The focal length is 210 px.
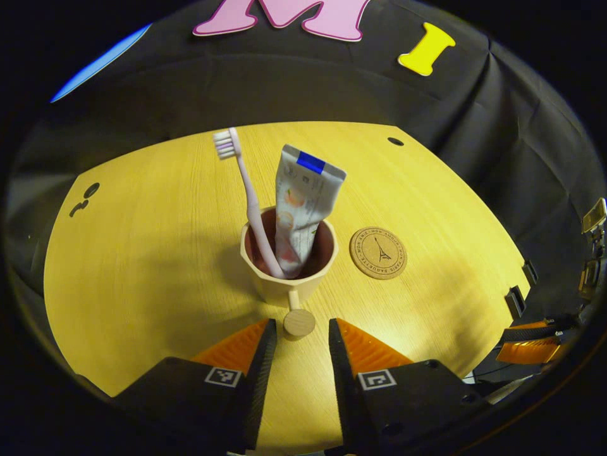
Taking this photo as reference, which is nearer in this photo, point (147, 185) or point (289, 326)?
point (289, 326)

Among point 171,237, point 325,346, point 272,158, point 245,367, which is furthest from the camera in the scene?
point 272,158

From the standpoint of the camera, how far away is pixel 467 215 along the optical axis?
0.38m

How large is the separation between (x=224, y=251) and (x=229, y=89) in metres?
0.39

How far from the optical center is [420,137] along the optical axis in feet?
2.08

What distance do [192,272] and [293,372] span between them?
0.608 ft

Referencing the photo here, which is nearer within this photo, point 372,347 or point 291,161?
point 372,347

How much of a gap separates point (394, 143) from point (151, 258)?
66.8cm

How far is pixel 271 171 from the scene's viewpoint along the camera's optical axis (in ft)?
1.19

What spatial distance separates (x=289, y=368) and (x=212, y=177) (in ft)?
1.18

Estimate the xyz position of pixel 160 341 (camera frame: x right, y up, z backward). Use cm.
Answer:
(-17.6, -15.4, -16.3)

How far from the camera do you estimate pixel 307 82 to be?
0.36 metres

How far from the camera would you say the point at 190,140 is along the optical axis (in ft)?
1.31

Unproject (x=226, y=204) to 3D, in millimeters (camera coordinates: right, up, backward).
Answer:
(-121, 43, -301)

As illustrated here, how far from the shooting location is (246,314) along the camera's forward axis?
0.21 m

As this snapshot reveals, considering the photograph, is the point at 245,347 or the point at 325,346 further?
the point at 325,346

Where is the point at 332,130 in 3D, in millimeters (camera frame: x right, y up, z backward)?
(78, 304, -496)

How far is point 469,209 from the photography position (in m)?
0.40

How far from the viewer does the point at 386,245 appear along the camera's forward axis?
295 mm

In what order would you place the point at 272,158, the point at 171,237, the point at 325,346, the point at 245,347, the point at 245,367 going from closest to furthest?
the point at 245,367
the point at 245,347
the point at 325,346
the point at 171,237
the point at 272,158

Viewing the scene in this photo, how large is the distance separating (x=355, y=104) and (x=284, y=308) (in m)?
0.58

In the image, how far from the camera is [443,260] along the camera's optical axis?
29.2 centimetres

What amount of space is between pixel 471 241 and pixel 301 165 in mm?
431
